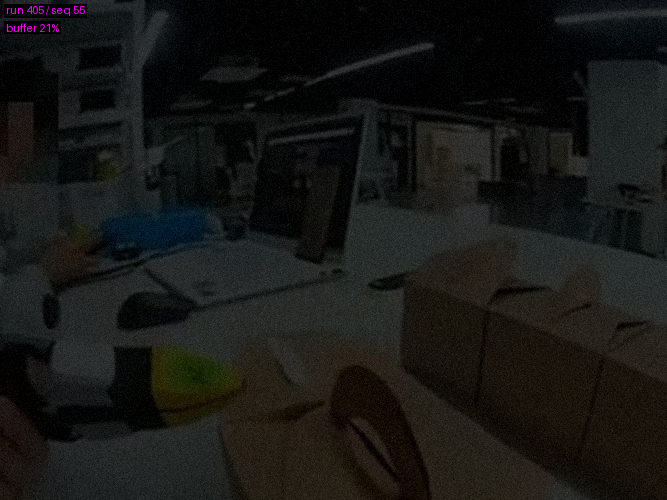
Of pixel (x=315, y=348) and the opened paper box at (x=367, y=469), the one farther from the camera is pixel (x=315, y=348).
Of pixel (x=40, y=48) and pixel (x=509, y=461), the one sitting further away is pixel (x=40, y=48).
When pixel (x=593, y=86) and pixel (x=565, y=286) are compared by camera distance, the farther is pixel (x=593, y=86).
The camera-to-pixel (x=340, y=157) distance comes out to 71 cm.
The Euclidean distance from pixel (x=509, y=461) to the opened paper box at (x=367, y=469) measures 5 cm.
